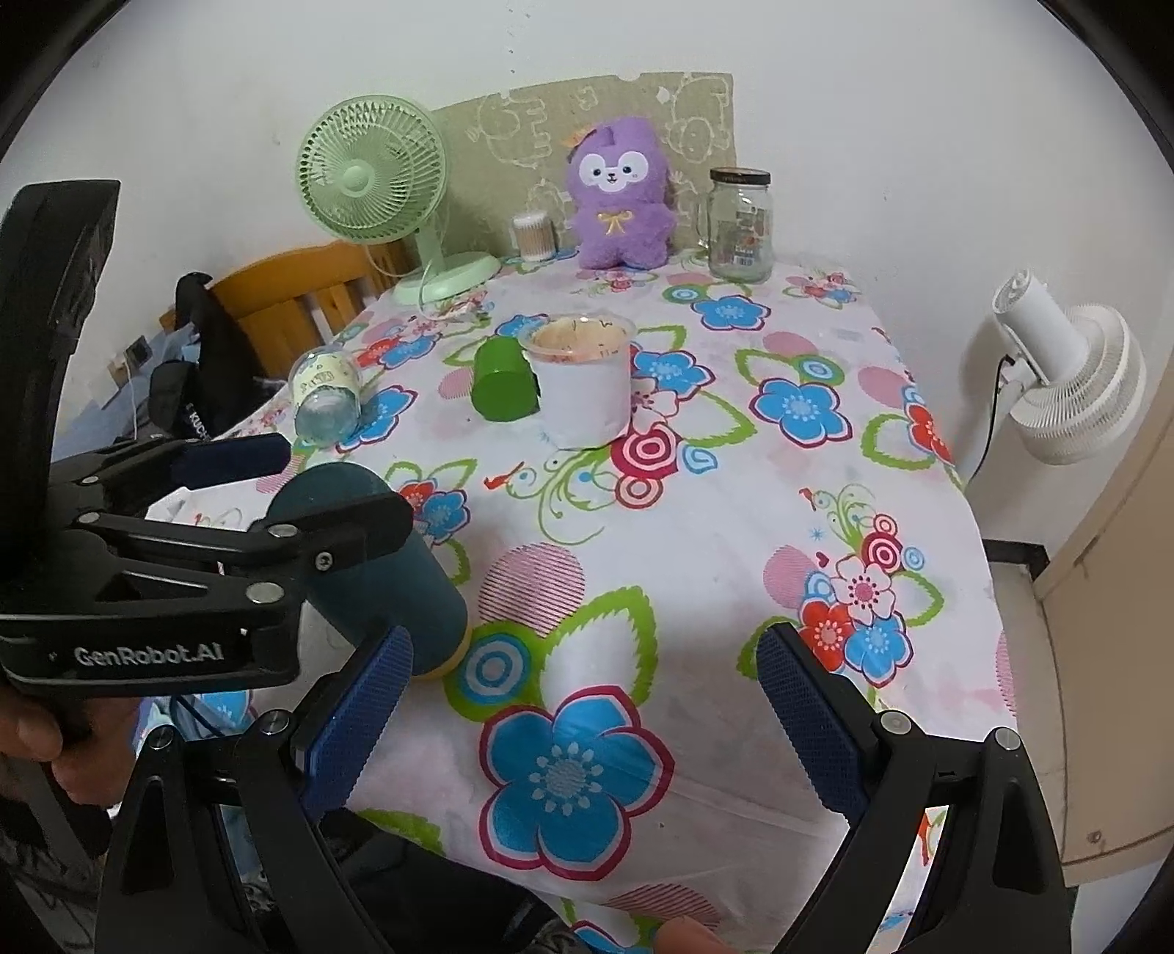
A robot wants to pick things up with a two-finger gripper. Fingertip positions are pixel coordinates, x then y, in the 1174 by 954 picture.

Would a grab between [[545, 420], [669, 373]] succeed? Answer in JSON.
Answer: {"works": false, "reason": "slips"}

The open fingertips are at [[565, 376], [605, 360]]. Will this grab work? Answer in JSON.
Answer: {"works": false, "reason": "misses"}

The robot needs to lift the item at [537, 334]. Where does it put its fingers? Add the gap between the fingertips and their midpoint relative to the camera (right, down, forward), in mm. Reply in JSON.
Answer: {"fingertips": [[519, 377], [647, 357]], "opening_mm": 90, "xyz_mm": [0, -93, 301]}

